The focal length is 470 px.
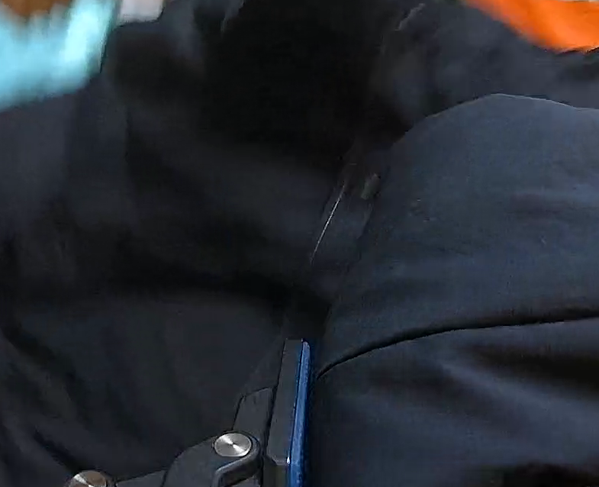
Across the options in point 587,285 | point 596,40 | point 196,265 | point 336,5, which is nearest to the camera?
point 587,285

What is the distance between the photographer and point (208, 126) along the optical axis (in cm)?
25.6

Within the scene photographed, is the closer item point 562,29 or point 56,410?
point 56,410

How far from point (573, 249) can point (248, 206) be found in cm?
19.2

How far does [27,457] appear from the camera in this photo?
229mm

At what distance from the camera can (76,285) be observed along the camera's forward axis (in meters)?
0.280

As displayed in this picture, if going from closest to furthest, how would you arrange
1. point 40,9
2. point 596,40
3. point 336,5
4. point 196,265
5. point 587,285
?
point 587,285
point 336,5
point 196,265
point 596,40
point 40,9

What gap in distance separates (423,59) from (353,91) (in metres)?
0.042

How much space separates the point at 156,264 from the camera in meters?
0.267

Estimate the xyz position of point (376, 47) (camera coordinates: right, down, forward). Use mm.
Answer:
(39, -100, 224)

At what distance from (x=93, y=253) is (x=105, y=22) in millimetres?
265

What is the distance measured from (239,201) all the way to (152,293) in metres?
0.079

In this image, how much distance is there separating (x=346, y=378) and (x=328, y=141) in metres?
0.172

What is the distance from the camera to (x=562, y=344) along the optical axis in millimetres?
68

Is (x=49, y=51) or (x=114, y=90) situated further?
(x=49, y=51)

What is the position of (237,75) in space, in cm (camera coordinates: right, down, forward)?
(-3.5, -9.3, 24.7)

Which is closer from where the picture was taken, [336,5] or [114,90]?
[336,5]

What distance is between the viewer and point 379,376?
8.0 centimetres

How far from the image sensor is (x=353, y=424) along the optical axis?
0.078 metres

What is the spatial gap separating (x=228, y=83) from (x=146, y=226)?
0.095 meters

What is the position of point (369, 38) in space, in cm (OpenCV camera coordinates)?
(3.5, -10.4, 22.2)

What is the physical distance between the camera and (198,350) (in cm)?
25.3

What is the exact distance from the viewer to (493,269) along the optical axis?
0.264ft
